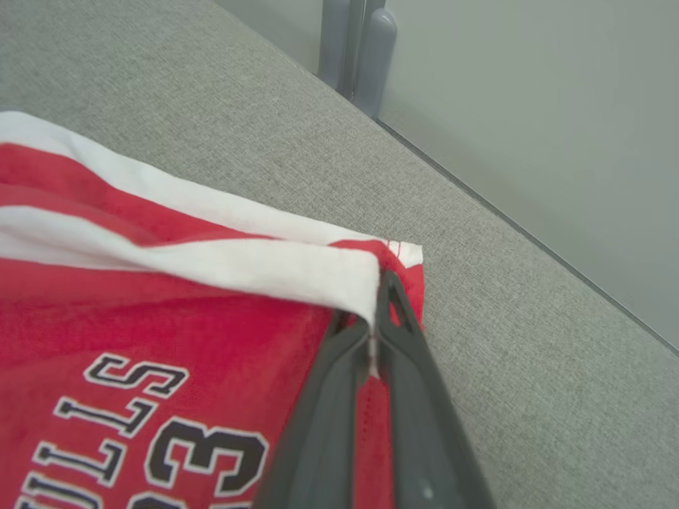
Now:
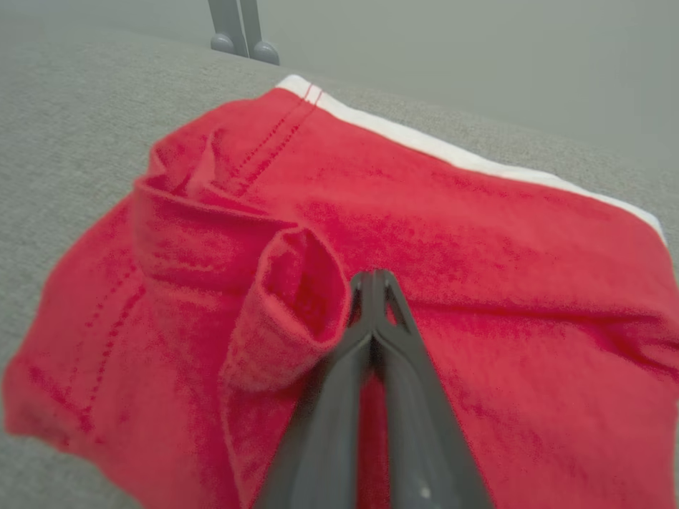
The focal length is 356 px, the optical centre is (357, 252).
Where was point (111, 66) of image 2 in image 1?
[123, 125]
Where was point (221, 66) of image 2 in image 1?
[264, 157]
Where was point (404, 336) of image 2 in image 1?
on the gripper
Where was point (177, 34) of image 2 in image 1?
out of view
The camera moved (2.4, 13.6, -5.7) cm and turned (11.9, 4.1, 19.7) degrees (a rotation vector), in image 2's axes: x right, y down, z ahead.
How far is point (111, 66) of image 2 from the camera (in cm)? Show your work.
Same point in image 1: (123, 125)
Lens distortion: too large to triangulate
Estimated depth ~ 22.3 cm
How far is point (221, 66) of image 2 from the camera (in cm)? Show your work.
Same point in image 1: (264, 157)
Lens distortion: small
Without the rotation = (264, 157) rotated by (-11.9, -4.1, -19.7) degrees = (225, 271)
Disparity in y = 271 - 66 = 205 px
Pixels from centre = 271 - 252 = 19 px
Depth = (focal length * move down - pixels from centre * move ahead) / disparity = (356 * 13.6 - 19 * (-5.7)) / 205 = (4841.6 - (-108.3)) / 205 = 4949.9 / 205 = 24.1 cm
